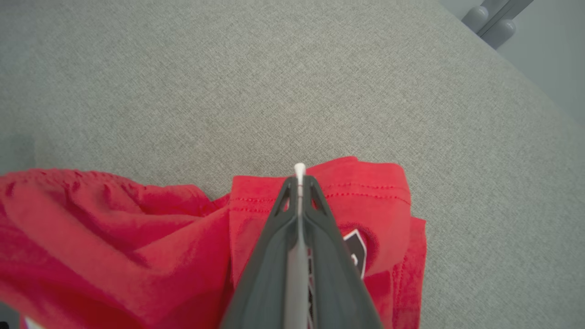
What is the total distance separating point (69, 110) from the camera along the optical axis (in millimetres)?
173

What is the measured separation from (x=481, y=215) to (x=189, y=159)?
0.23 m

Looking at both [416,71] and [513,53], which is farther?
[513,53]

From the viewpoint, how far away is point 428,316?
0.15 meters

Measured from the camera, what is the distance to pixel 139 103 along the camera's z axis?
0.566 feet

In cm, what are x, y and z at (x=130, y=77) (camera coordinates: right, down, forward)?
(-13.1, -6.9, 17.7)

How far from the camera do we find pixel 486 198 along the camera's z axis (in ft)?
0.57

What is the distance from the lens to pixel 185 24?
191mm

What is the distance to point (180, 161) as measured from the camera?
163 millimetres

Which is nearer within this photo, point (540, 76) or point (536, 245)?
point (536, 245)

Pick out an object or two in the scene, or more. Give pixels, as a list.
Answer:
- black-and-white badge (355,244)

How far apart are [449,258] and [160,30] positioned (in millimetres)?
293

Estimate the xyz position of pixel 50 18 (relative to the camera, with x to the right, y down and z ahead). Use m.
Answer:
(-0.224, -0.135, 0.191)

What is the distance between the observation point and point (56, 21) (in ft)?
0.62

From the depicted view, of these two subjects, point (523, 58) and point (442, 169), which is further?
point (523, 58)

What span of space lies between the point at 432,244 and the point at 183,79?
0.23 meters

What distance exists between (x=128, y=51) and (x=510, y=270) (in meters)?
0.35

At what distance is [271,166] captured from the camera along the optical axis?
16.4cm
